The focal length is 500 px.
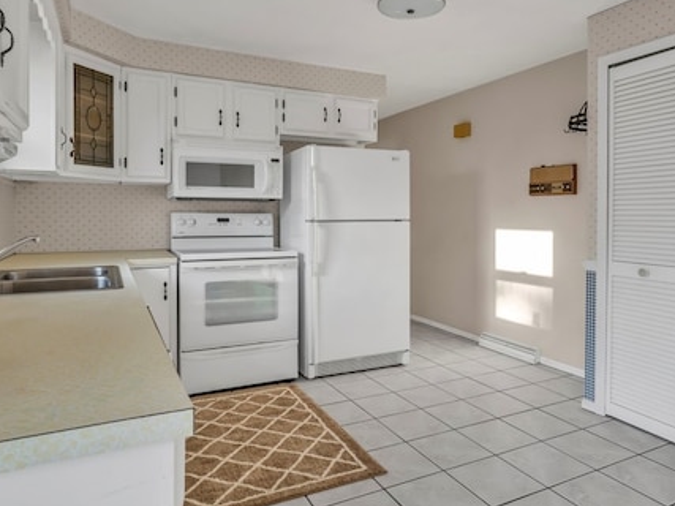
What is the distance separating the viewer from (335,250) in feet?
12.2

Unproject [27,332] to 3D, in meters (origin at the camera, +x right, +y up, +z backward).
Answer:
(-0.79, -0.20, -1.33)

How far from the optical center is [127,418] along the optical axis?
805mm

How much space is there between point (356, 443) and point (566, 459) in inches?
40.9

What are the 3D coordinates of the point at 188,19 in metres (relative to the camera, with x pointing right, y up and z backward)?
(-0.93, 1.46, -3.07)

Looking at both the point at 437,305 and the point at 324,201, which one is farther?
the point at 437,305

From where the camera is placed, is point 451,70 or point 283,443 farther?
point 451,70

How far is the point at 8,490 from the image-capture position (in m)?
0.77

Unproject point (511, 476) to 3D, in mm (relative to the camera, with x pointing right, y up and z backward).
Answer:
(796, -1014, -2324)

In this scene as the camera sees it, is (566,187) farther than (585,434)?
Yes

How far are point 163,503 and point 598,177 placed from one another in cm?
293

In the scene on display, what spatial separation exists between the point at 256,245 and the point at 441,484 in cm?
238

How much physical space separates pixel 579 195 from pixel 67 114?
11.3 ft

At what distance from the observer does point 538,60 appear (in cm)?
377

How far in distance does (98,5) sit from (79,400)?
9.14 ft

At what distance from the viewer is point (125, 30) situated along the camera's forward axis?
3.25 metres

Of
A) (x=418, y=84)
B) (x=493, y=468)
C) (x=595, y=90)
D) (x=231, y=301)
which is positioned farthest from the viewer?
(x=418, y=84)

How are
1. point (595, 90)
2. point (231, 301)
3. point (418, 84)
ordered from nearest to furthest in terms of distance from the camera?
point (595, 90) → point (231, 301) → point (418, 84)

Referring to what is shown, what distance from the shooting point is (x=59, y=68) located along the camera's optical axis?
2.55m

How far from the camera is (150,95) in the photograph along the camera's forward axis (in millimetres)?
3468

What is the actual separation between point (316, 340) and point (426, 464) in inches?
56.5

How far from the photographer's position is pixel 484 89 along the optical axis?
176 inches

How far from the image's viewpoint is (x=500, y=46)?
11.4 feet
